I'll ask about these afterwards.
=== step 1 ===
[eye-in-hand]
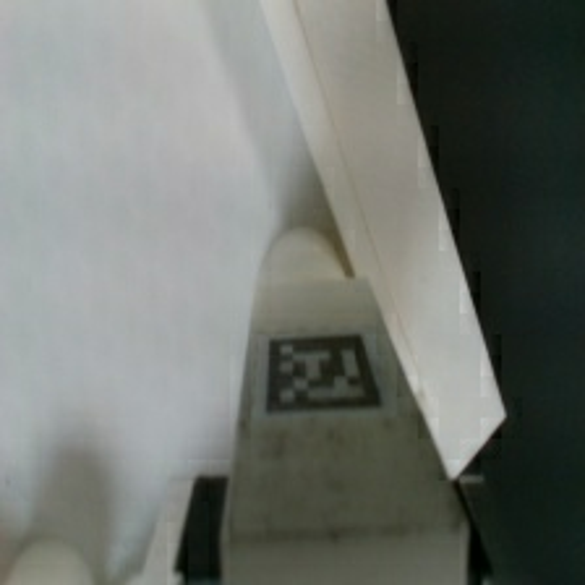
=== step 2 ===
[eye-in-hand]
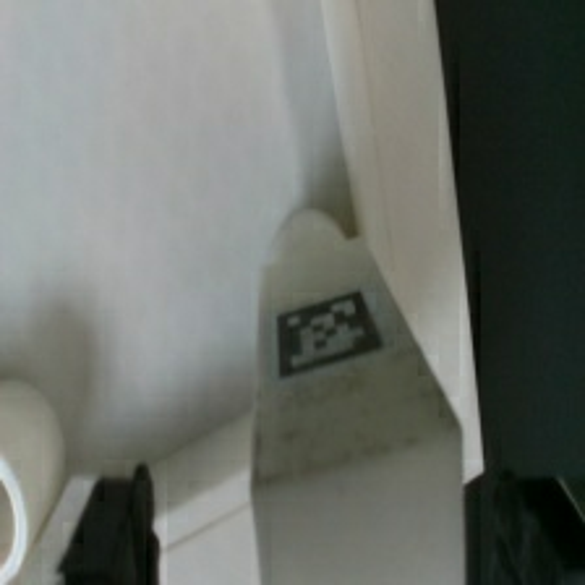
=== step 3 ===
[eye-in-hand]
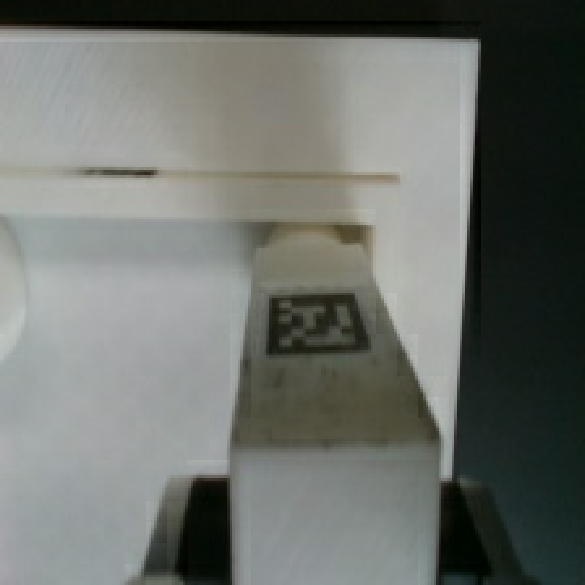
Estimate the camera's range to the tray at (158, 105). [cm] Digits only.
11.2
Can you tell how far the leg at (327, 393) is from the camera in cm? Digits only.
6.6
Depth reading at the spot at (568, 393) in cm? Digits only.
15.8
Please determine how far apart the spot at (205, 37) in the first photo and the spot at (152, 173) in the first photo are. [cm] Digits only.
2.9
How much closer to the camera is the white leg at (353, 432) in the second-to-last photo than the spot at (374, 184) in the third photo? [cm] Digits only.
5.3
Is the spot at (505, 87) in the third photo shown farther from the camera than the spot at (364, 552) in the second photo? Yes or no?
yes
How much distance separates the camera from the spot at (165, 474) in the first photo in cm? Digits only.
15.0
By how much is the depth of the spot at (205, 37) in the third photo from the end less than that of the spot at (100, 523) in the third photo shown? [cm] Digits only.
3.3
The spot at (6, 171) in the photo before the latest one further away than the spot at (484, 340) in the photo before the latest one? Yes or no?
no
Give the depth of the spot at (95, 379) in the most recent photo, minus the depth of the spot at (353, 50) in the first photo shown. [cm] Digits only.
4.2
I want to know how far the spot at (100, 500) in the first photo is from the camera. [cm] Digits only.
15.0
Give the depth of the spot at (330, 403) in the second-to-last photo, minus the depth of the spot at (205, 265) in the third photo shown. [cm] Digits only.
-7.4
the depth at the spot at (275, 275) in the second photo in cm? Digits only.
11.6
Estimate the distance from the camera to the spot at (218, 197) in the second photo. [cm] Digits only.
14.2
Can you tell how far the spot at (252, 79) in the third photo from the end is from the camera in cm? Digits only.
13.0
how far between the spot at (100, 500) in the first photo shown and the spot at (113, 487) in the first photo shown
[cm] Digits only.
0.6
